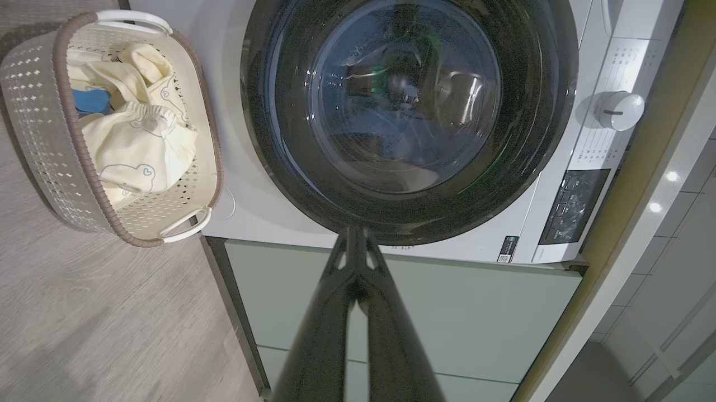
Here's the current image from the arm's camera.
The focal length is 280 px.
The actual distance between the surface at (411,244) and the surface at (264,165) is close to 0.30 metres.
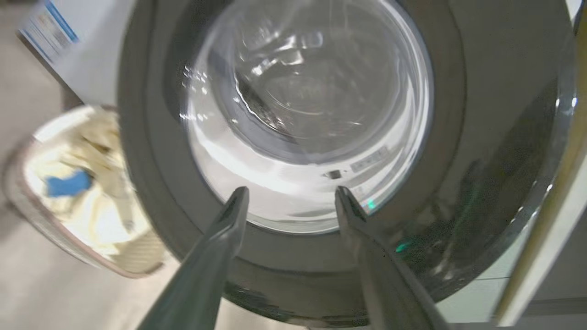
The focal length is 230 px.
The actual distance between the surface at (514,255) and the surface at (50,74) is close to 1.13 metres.
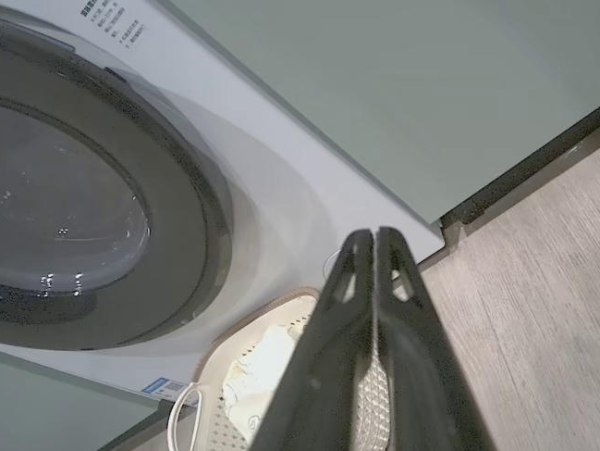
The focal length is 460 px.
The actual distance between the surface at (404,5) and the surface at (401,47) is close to 0.04 metres.
